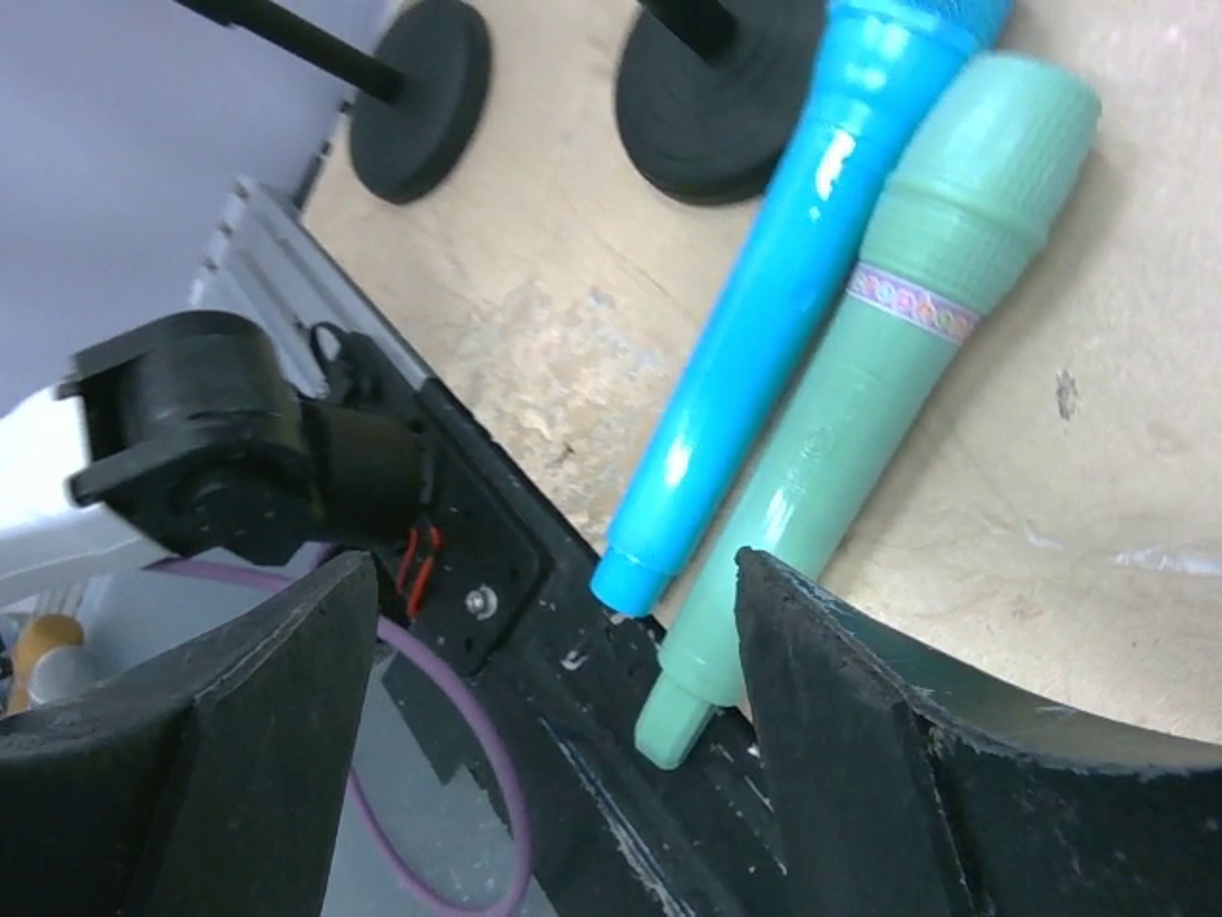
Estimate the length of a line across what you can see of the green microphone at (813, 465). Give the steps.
True size ≈ 23.1 cm
Endpoints: (642, 751), (1053, 66)
Size in pixels = √((1053 - 642)² + (751 - 66)²) = 799 px
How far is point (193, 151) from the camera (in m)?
0.540
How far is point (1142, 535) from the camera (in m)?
0.212
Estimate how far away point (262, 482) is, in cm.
30.1
